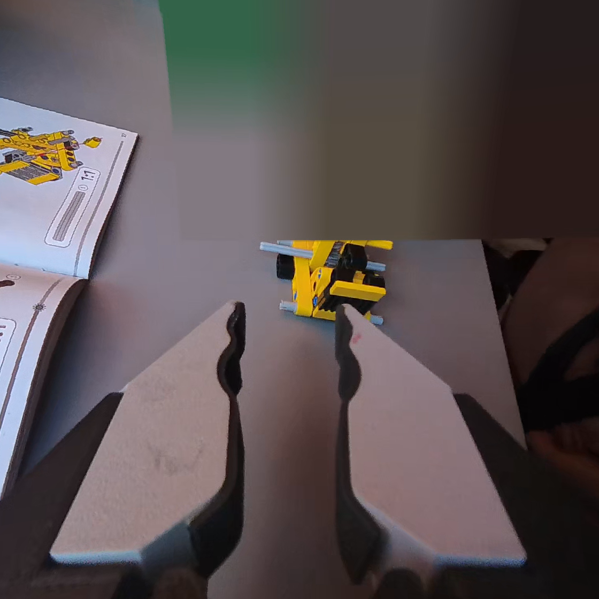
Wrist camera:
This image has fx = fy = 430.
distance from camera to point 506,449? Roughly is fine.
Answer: Around 3 inches
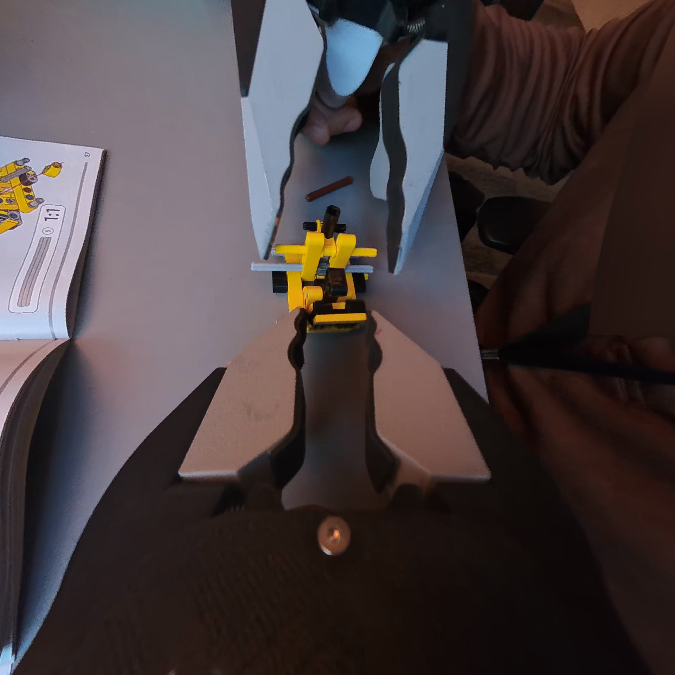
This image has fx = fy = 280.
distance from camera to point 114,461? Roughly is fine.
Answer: Around 5 inches
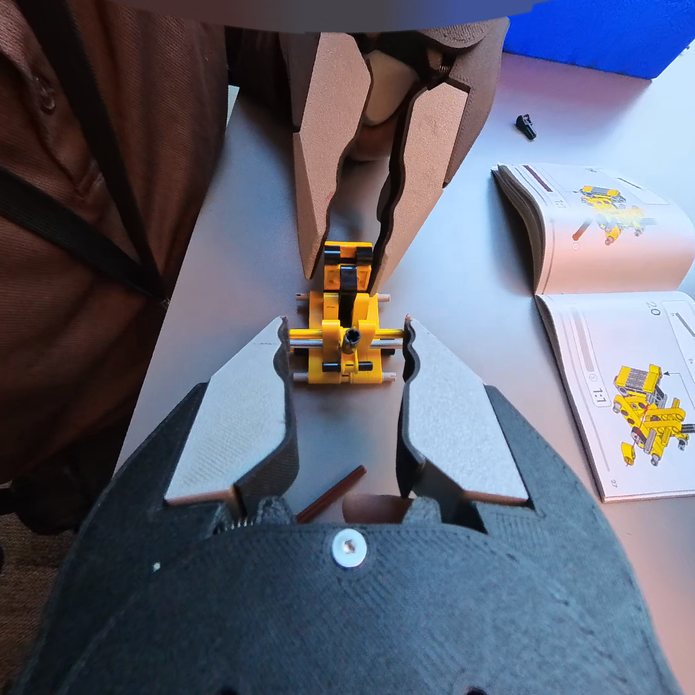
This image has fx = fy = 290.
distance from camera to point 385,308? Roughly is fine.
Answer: Around 7 inches
